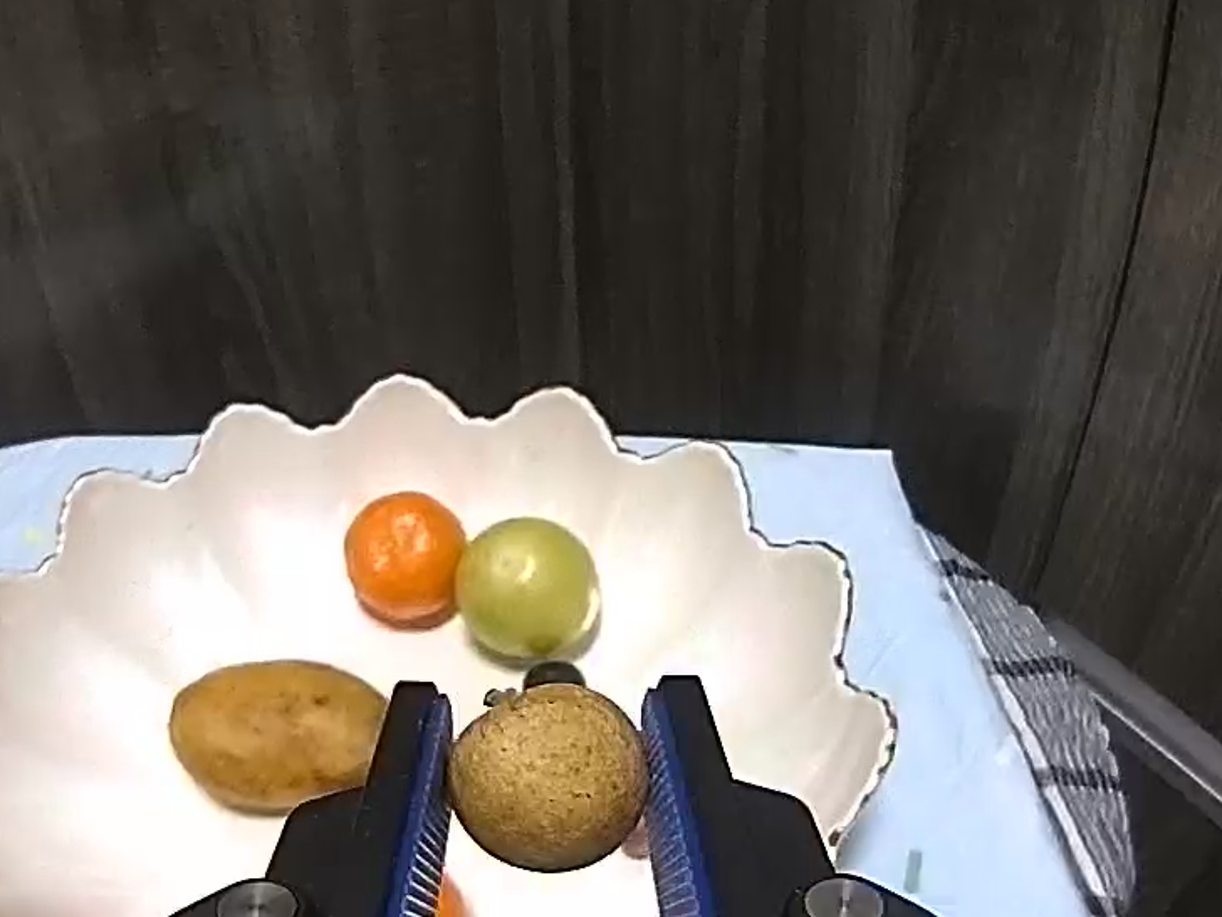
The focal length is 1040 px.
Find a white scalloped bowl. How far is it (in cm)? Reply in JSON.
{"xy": [66, 823], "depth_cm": 29.0}
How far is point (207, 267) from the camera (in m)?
0.565
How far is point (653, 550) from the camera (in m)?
0.355
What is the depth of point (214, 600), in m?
0.370
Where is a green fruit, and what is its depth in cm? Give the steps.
Location: (522, 588)
Edges: (455, 589), (598, 589)
Apparent size = 598 − 455 = 143 px
Real size ≈ 4.7 cm
Depth = focal length × real size / apparent size = 1040 × 4.7 / 143 = 34.2 cm
